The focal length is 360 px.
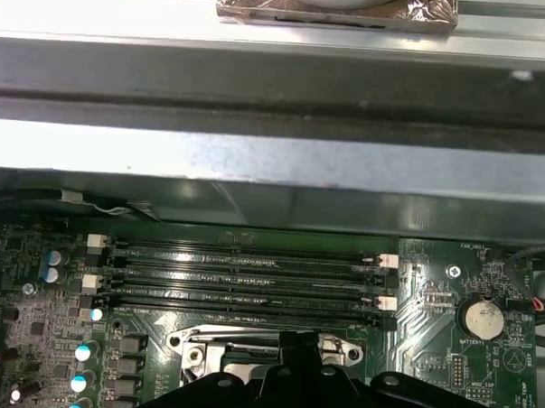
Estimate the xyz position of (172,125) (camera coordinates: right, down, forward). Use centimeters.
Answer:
(-1.4, -1.1, 5.0)

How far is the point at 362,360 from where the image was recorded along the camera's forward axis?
185 millimetres

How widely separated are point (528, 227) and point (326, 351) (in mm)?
109

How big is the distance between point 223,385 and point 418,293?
127mm

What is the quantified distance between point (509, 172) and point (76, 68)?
2.42 inches

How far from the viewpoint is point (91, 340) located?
0.19 metres

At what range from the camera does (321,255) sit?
192mm

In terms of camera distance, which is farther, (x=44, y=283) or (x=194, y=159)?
(x=44, y=283)

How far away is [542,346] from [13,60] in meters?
0.26

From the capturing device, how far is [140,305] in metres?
0.19

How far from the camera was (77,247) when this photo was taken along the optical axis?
7.72 inches

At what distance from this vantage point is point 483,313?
182 mm

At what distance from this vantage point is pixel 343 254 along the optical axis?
0.19 metres

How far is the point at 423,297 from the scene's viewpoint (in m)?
0.19

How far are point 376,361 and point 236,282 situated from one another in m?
0.08

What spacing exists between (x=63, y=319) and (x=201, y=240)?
84 mm

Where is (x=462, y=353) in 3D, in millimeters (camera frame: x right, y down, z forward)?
(100, 79, 184)

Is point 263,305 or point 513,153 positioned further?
point 263,305

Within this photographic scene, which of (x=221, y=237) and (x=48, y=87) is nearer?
(x=48, y=87)

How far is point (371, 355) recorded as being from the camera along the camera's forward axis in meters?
0.18

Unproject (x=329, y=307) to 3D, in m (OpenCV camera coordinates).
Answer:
(0.030, 0.054, 0.187)
